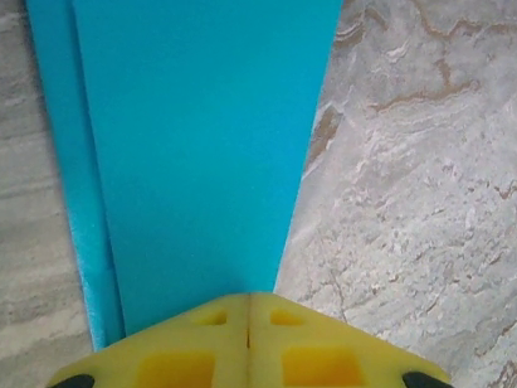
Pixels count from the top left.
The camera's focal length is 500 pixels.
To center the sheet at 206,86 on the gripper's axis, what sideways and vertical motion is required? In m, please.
0.01 meters to the left and 0.04 meters up.
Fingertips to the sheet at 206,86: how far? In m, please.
Approximately 0.05 meters.
